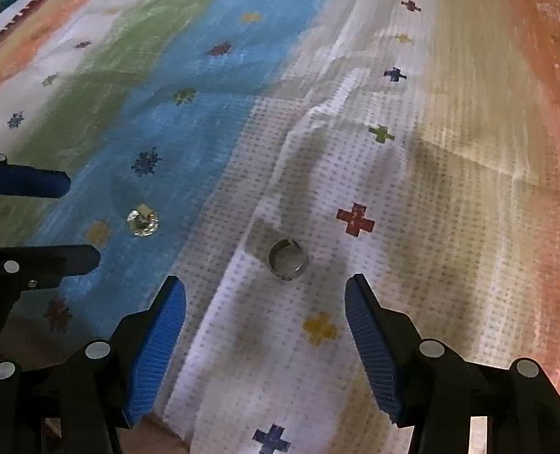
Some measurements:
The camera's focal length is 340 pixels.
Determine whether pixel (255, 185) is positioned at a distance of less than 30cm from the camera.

Yes

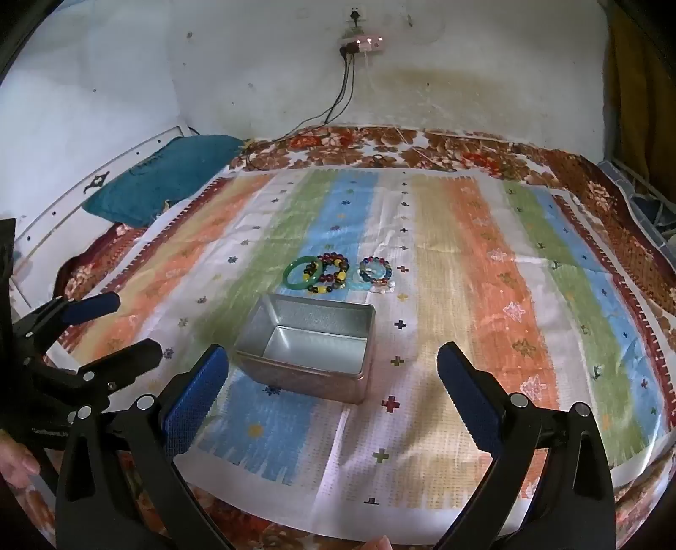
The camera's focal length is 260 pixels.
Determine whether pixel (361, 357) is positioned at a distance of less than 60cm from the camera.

Yes

